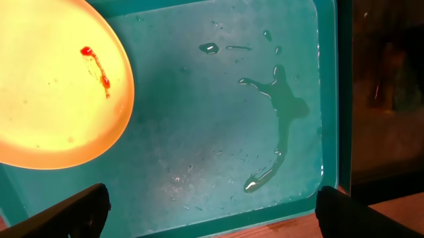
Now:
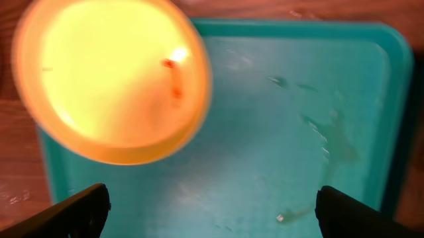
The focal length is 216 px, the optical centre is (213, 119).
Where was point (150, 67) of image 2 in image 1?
[69, 60]
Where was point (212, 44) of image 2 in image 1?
[130, 22]
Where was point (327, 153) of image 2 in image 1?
[276, 111]
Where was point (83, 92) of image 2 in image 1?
[4, 101]
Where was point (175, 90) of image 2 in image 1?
[103, 79]
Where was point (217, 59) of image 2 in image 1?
[140, 37]
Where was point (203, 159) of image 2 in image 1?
[153, 144]
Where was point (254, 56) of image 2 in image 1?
[177, 26]
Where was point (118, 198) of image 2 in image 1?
hidden
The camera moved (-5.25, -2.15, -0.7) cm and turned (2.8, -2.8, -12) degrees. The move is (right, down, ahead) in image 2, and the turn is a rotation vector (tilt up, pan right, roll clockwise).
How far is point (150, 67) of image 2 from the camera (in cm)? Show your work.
Same point in image 1: (69, 60)
Lens distortion: small
Without the rotation = (69, 60) rotated by (-2.8, 2.8, 12) degrees = (99, 46)
Disparity in x = 99 - 150 = -51 px
Pixels from centre = 99 - 213 = -114 px
Depth = (focal length × move right - pixels from centre × move ahead) / disparity = (216 × (-5.25) - (-114) × (-0.7)) / (-51) = (-1134 - 79.8) / (-51) = -1213.8 / (-51) = 23.8 cm
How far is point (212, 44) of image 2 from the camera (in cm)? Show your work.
Same point in image 1: (130, 22)
Lens distortion: small
Without the rotation = (130, 22) rotated by (-2.8, 2.8, 12) degrees = (163, 22)
Disparity in x = 163 - 212 = -49 px
Pixels from centre = 163 - 213 = -50 px
Depth = (focal length × move right - pixels from centre × move ahead) / disparity = (216 × (-5.25) - (-50) × (-0.7)) / (-49) = (-1134 - 35) / (-49) = -1169 / (-49) = 23.9 cm
